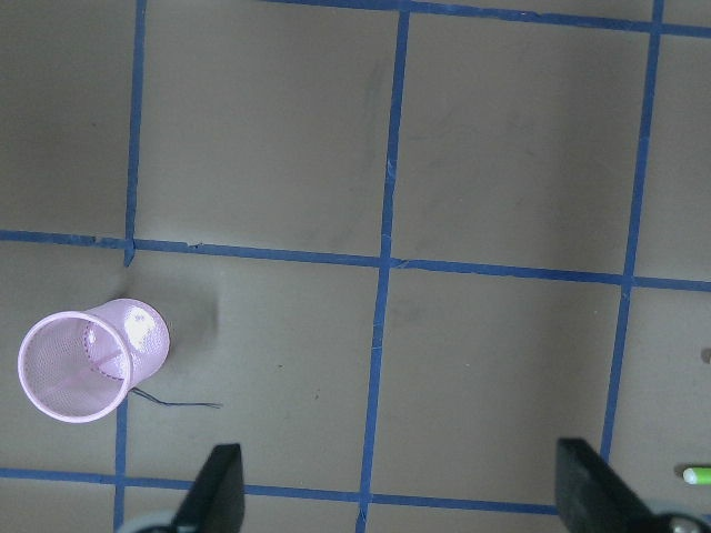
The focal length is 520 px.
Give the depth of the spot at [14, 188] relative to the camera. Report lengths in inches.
Around 19.3 in.
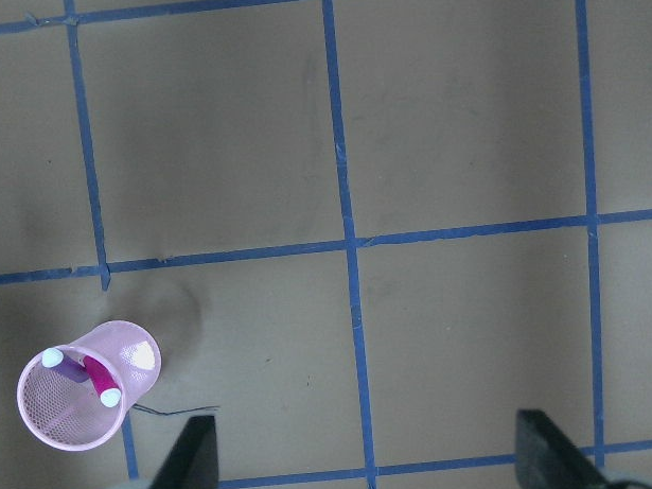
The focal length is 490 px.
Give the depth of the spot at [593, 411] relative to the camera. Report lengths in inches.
Around 19.8 in.
